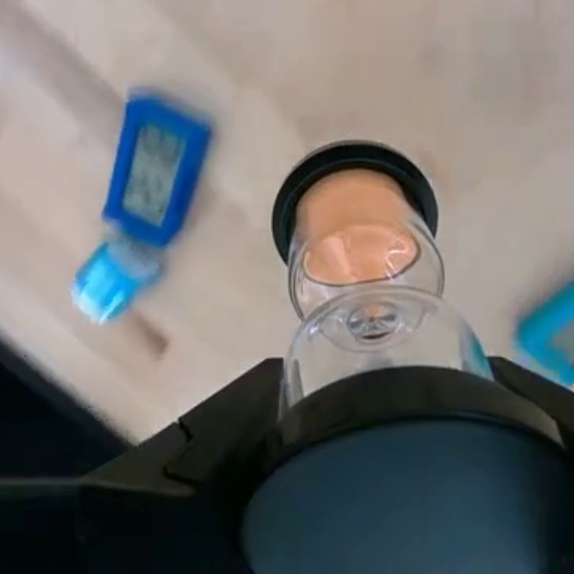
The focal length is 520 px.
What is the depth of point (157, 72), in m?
0.226
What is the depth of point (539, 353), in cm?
22.9
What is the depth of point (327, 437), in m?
0.061
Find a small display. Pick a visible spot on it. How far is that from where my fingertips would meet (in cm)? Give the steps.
Where the fingertips would meet: at (384, 377), depth ~ 10.9 cm
Small display: at (158, 153), depth ~ 22.9 cm
Forward = object depth - fingertip depth = 22.9 - 10.9 = 12.0 cm
Right of the fingertips ~ -8.9 cm
Down from the fingertips ~ -7.9 cm
Total distance = sqrt(forward**2 + right**2 + down**2) = sqrt(12.0**2 + (-8.9)**2 + (-7.9)**2) = 16.9 cm
